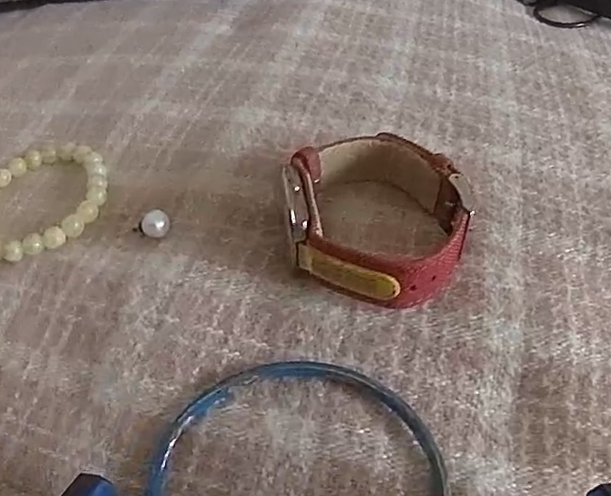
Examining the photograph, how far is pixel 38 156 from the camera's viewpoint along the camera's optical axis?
0.200 metres

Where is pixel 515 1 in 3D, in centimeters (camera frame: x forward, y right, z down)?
(31.0, 12.9, -16.1)

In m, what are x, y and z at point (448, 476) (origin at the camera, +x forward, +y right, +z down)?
(0.116, 0.032, 0.052)

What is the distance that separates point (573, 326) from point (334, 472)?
8.0cm

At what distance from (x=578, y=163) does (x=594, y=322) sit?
0.252ft

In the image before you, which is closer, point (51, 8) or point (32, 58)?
point (32, 58)

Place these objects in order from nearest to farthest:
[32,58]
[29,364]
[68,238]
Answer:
[29,364] → [68,238] → [32,58]

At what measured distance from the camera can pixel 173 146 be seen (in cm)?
20.1

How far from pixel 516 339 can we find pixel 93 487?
112 mm

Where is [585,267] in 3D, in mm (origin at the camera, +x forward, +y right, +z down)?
(159, 88, 4)

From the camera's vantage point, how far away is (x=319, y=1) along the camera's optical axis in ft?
0.963

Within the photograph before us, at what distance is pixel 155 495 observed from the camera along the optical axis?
115mm

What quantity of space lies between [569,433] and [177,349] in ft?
0.341

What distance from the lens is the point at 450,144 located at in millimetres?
198

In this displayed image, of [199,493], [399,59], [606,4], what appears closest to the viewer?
[199,493]

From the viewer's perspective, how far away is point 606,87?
23.9cm

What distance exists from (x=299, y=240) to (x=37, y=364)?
0.081 metres

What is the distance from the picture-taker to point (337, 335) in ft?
0.472

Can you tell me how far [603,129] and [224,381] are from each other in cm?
18.8

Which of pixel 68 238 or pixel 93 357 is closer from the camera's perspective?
pixel 93 357

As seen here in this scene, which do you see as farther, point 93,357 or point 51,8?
point 51,8

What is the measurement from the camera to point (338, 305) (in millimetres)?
151

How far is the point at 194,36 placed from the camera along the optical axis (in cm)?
26.6
